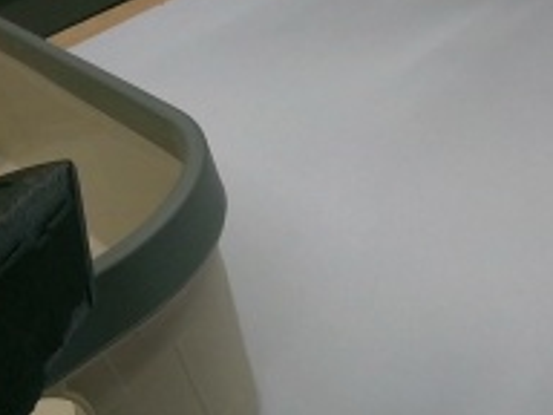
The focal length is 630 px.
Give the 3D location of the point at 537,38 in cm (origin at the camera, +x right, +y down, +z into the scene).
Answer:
(14.7, -9.5, 33.9)

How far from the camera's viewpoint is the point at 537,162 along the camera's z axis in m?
0.252

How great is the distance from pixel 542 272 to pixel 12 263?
17.7 cm

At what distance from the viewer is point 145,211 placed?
0.638 ft

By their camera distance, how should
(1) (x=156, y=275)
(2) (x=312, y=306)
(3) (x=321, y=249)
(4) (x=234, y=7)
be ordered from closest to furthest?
1. (1) (x=156, y=275)
2. (2) (x=312, y=306)
3. (3) (x=321, y=249)
4. (4) (x=234, y=7)

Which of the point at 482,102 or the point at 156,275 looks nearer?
the point at 156,275

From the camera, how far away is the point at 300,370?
0.641 ft

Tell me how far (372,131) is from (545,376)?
153 mm

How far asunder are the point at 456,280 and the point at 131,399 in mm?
121

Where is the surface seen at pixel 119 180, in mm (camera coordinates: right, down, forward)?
(-48, -8, 202)

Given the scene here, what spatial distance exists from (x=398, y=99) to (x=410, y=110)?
1.5 cm

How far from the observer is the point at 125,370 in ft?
0.423

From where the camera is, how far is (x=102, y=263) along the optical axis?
0.115 metres

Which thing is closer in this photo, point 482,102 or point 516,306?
point 516,306

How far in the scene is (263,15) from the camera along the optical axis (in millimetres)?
444

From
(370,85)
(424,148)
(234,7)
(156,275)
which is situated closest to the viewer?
(156,275)

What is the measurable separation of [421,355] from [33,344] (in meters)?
0.136

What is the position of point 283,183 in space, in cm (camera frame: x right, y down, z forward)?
(0.4, -1.1, 27.7)

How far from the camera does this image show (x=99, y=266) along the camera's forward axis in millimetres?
114

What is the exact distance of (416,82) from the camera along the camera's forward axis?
326mm

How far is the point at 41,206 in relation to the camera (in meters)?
0.083

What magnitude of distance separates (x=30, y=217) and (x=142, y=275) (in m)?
0.040

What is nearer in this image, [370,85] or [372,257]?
[372,257]
